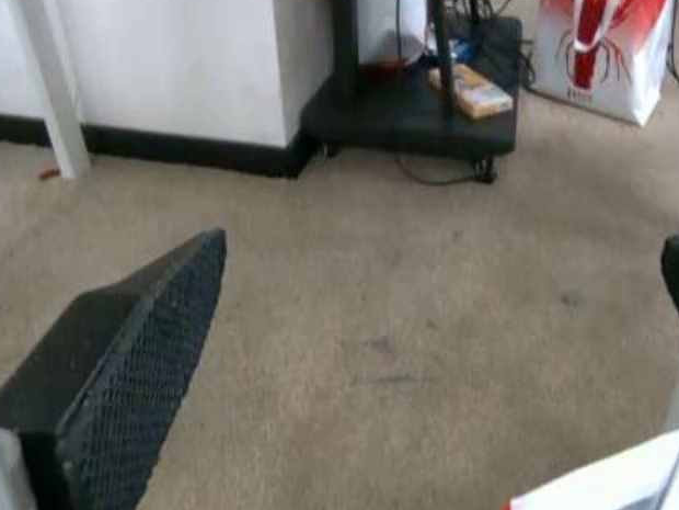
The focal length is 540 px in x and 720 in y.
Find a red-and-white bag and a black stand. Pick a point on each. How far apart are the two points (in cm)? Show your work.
Red-and-white bag: at (603, 25), depth ≈ 115.4 cm
Black stand: at (389, 110), depth ≈ 106.4 cm
Gap across the image ≈ 49.0 cm
Depth gap = 115.4 − 106.4 = 9.0 cm
Distance = √(gap across the image² + depth gap²) = √(49.0² + 9.0²) = 49.8 cm
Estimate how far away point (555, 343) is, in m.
0.713
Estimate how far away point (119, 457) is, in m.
0.077
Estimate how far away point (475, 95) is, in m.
1.049
